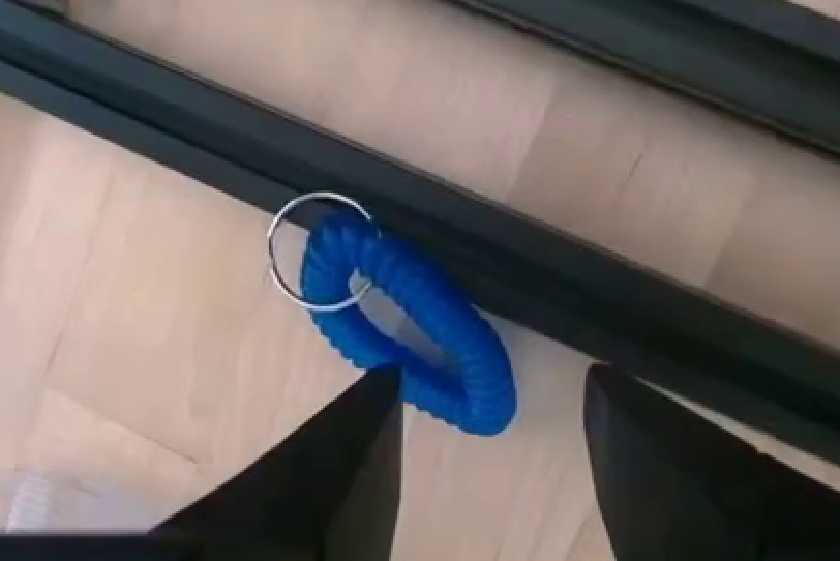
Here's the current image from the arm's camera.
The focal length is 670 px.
The sideways correction needed to align the end effector with the blue spring keychain @ 470,398 is 5 mm left.
The along-axis distance from the fingertips to the blue spring keychain @ 470,398 works out to 30 mm.
